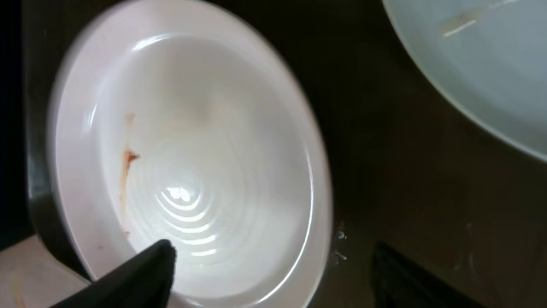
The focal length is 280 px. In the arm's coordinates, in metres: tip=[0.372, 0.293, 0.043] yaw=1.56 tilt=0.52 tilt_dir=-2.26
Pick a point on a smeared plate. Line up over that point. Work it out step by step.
Smeared plate: pixel (205, 154)
Going straight down, the gripper lands at: (310, 213)
Gap right in the image ≈ -0.062 m
Gap up in the image ≈ 0.026 m
Image right, in the arm's axes = (cos(yaw), sin(yaw)) = (cos(1.56), sin(1.56)) = (0.011, 1.000)
Image up, in the arm's axes = (-sin(yaw), cos(yaw)) = (-1.000, 0.011)
Move = gap right * image right + gap up * image up = -0.062 * (0.011, 1.000) + 0.026 * (-1.000, 0.011) = (-0.027, -0.062) m
Target = tip + move = (0.372, 0.293) + (-0.027, -0.062) = (0.345, 0.231) m
Length of the move = sqrt((-0.027)^2 + (-0.062)^2) = 0.068 m
Lined up to begin with (within 0.02 m)? 0.068 >= 0.02, so no
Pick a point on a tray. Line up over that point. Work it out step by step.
Tray: pixel (385, 188)
Going straight down, the gripper lands at: (310, 213)
Gap right in the image ≈ 0.034 m
Gap up in the image ≈ 0.016 m
Image right, in the arm's axes = (cos(yaw), sin(yaw)) = (cos(1.56), sin(1.56)) = (0.011, 1.000)
Image up, in the arm's axes = (-sin(yaw), cos(yaw)) = (-1.000, 0.011)
Move = gap right * image right + gap up * image up = 0.034 * (0.011, 1.000) + 0.016 * (-1.000, 0.011) = (-0.016, 0.034) m
Target = tip + move = (0.372, 0.293) + (-0.016, 0.034) = (0.356, 0.327) m
Length of the move = sqrt((-0.016)^2 + 0.034^2) = 0.038 m
Lined up to begin with (within 0.02 m)? 0.038 >= 0.02, so no
